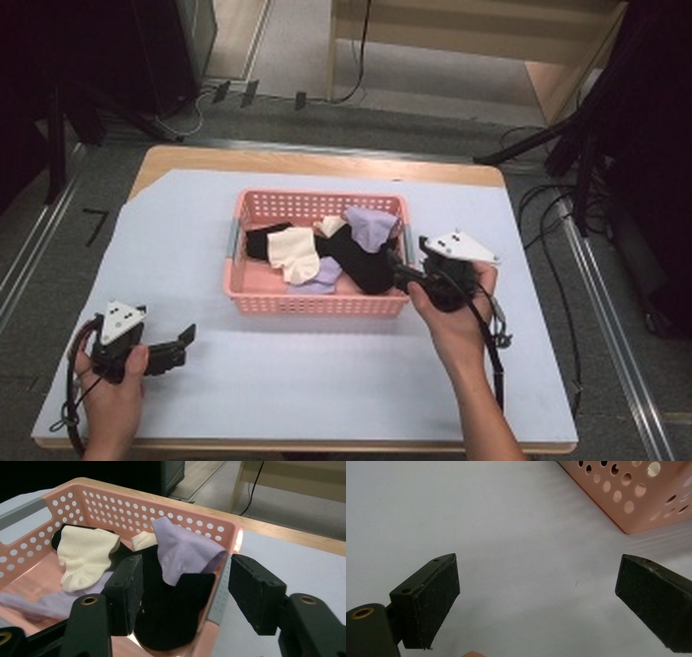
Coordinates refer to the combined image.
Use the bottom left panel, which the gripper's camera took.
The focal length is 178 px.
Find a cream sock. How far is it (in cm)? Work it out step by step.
Location: (86, 555)
Edges: (58, 557), (111, 563)
Size in pixels = √((111 − 58)² + (563 − 557)²) = 53 px
Real size ≈ 8.0 cm
Distance from the camera = focal length × real size / size in pixels = 178 × 8.0 / 53 = 26.9 cm
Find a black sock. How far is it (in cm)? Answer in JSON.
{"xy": [175, 616], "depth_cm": 18.5}
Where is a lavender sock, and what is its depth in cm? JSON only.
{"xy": [184, 548], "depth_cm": 21.5}
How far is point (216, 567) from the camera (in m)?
0.220
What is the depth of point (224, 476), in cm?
211.9
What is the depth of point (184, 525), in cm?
25.9
